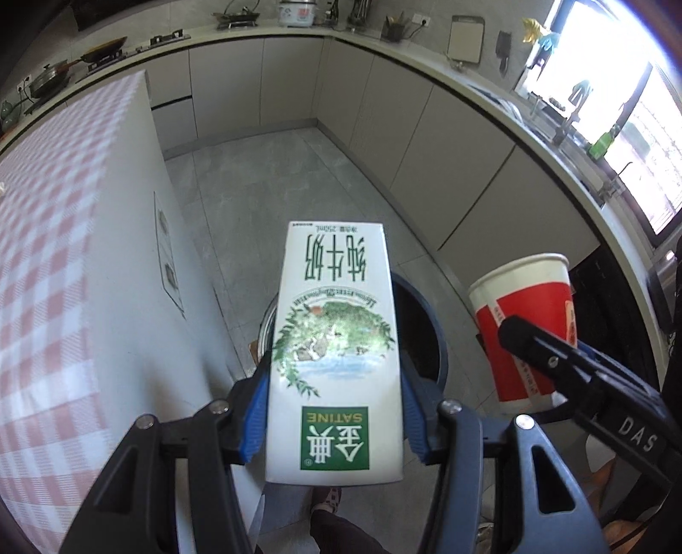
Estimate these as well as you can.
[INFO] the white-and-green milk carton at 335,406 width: 2.0 inches.
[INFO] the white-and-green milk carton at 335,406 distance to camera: 3.5 inches.
